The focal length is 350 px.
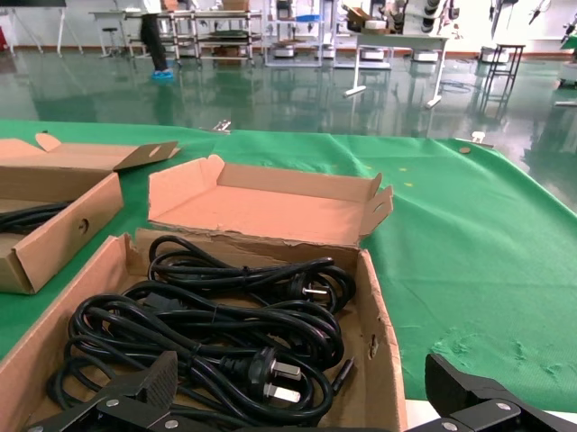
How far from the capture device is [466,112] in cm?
315.5

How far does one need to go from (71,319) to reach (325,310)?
0.192m

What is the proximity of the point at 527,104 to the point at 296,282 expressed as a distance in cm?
396.1

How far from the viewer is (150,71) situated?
460.5 cm

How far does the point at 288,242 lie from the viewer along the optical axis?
0.338 meters

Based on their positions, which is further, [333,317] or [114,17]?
[114,17]

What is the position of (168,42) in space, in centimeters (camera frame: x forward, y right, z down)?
(501.9, -175.0, -251.3)

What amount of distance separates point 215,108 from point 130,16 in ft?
8.923

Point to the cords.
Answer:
[208,334]

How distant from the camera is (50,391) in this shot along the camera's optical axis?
0.795 feet

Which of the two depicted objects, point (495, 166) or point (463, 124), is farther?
point (463, 124)

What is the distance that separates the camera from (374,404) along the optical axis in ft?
0.728

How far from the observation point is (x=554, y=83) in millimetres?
3911

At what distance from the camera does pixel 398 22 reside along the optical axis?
280.4 centimetres

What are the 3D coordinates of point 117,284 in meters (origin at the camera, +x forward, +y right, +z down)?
(0.336, -0.165, 0.064)

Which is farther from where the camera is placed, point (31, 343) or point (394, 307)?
point (394, 307)

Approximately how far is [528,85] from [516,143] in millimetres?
1851

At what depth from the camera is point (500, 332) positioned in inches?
11.58
